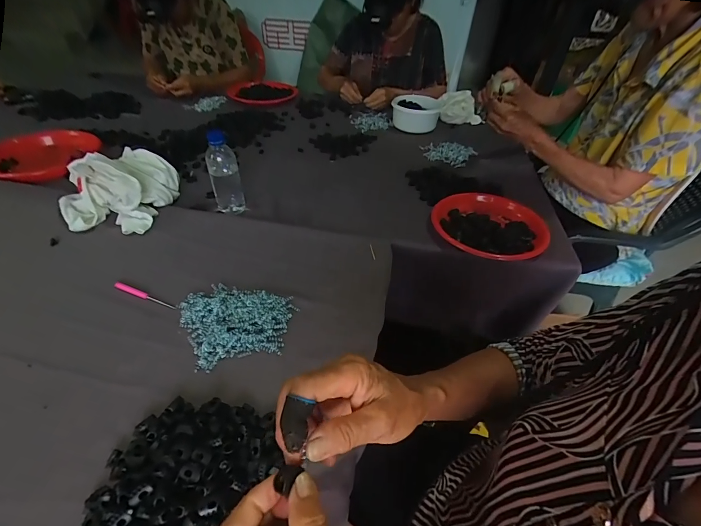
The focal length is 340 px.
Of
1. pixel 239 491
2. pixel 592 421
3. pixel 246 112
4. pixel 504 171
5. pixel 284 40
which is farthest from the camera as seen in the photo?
pixel 284 40

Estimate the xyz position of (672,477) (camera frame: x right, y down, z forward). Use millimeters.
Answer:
(140, 93, 148)

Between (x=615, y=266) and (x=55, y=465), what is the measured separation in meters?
1.11

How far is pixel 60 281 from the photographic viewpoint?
0.57 meters

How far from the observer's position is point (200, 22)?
149.6 cm

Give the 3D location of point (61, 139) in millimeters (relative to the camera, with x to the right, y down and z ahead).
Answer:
(-815, -349, 959)

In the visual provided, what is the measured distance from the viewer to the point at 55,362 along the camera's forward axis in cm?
45.3

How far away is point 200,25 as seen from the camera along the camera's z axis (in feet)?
4.91

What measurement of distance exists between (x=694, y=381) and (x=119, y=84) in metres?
1.80

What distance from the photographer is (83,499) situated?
345mm

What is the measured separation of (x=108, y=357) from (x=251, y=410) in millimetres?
219

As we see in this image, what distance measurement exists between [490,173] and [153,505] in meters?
0.93

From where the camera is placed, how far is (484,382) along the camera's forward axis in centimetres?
33.4

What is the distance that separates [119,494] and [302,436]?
25.0cm

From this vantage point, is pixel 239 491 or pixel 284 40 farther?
pixel 284 40

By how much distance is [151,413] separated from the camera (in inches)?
16.15

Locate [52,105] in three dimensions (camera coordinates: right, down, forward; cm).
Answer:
(-109.8, -58.0, 125.1)

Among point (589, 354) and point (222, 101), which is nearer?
point (589, 354)

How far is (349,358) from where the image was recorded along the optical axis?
9.90 inches

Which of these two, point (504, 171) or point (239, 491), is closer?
point (239, 491)

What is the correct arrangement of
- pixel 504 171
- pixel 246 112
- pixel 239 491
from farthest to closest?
pixel 246 112, pixel 504 171, pixel 239 491

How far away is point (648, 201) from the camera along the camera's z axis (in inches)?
28.94

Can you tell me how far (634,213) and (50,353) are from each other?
43.08 inches
